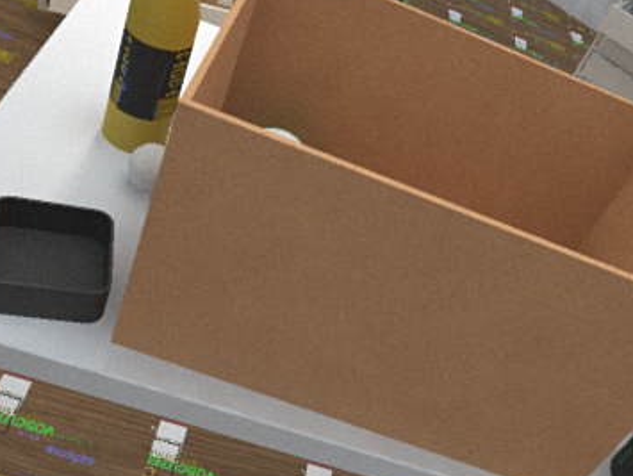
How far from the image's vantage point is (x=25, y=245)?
2.297 feet

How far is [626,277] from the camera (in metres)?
0.550

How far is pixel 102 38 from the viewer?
95.2 cm

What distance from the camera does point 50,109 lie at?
0.837 metres

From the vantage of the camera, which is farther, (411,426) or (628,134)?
(628,134)

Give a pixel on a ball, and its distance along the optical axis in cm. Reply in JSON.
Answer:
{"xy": [145, 166], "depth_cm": 76.9}

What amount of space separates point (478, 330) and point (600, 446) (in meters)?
0.150

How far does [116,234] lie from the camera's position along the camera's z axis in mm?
746

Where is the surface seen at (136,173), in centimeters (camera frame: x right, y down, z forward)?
(-15.4, -5.5, 77.3)

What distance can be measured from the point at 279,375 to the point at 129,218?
208 mm

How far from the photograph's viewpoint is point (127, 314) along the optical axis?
25.22 inches

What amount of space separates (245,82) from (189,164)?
0.879ft

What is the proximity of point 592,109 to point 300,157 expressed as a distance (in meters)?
0.344

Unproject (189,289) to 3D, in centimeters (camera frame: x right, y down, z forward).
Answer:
(-8.7, 3.6, 61.6)

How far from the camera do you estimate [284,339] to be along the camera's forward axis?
0.632m

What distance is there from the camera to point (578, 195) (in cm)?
81.6

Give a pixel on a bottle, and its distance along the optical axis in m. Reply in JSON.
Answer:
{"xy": [159, 34], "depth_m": 0.749}

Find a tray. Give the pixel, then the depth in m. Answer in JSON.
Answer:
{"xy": [47, 259], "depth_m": 0.697}
